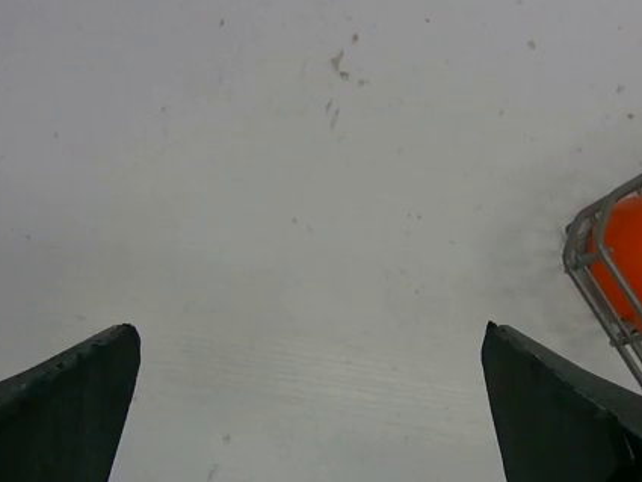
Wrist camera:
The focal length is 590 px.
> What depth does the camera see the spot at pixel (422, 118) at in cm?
47.1 centimetres
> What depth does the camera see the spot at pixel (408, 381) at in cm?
39.7 centimetres
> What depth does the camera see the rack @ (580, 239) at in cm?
46.0 centimetres
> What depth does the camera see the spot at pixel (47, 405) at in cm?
10.1 centimetres
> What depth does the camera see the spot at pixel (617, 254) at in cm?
42.1 centimetres
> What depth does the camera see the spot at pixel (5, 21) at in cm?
42.8 centimetres
